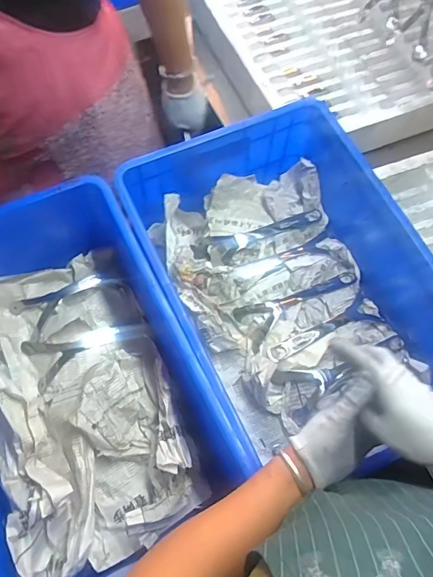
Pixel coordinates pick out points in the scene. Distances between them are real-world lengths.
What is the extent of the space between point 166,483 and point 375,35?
100.5 cm

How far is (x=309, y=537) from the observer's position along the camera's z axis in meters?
0.290

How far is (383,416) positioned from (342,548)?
171 mm

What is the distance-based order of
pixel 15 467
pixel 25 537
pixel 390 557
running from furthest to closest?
pixel 15 467
pixel 25 537
pixel 390 557

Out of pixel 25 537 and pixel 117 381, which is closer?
pixel 25 537

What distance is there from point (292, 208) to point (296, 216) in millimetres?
18

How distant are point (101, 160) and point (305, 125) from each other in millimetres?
348

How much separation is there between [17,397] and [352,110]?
83.5 centimetres

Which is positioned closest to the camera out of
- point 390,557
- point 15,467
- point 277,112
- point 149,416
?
point 390,557

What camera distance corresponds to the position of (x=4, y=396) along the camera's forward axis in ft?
1.849

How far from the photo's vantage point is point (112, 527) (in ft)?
1.951

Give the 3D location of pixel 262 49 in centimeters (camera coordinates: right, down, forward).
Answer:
(9.3, -49.2, 98.8)

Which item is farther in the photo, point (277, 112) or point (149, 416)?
point (277, 112)

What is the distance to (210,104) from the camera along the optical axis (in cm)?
98.7

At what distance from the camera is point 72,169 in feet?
2.586

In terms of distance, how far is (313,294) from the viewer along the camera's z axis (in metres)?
0.737

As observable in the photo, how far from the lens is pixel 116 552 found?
1.882ft

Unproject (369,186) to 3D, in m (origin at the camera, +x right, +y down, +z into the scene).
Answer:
(0.225, -0.147, 0.686)

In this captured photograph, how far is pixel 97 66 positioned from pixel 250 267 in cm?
38.2

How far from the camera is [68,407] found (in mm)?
646

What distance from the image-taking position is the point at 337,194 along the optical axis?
761 mm

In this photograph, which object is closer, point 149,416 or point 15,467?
point 15,467

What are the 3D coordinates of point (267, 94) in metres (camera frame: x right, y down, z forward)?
(0.097, -0.377, 0.923)
